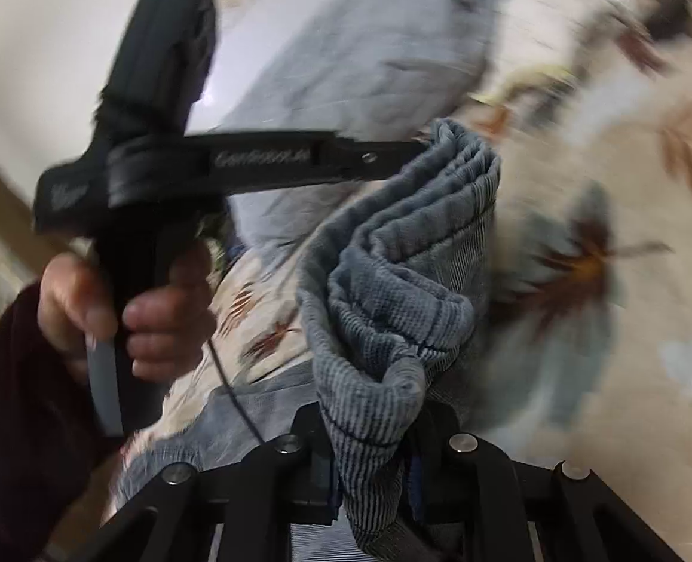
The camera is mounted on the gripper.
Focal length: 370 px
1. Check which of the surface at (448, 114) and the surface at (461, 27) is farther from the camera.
The surface at (448, 114)
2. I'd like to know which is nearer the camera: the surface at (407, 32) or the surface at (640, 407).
The surface at (640, 407)
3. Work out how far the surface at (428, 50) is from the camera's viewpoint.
41.9 centimetres
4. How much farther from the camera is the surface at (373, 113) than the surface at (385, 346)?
39.6 centimetres
